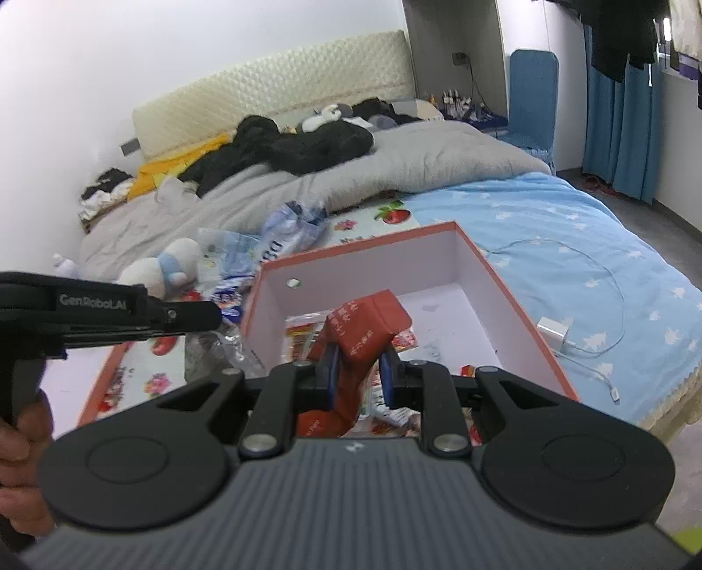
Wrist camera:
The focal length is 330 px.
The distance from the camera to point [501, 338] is 37 cm.
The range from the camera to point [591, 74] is 145 cm.
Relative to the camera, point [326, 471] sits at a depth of 5 cm.
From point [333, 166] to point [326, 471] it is 93 cm.
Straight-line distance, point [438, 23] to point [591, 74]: 110 cm.
